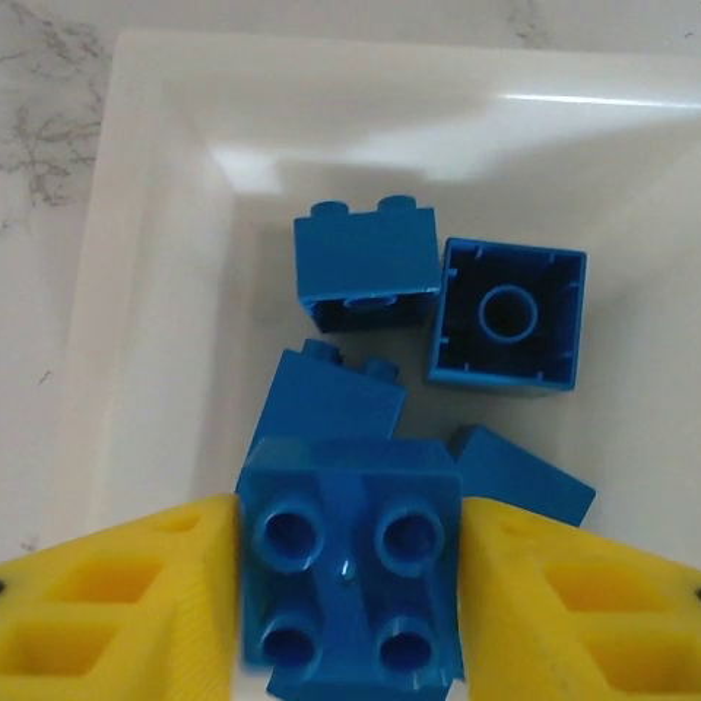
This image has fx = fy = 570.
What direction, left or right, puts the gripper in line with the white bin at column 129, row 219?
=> left
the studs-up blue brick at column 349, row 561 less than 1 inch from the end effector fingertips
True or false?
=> True.
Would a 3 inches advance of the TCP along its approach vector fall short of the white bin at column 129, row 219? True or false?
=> False.
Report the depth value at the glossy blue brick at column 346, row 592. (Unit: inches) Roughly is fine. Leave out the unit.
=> 3
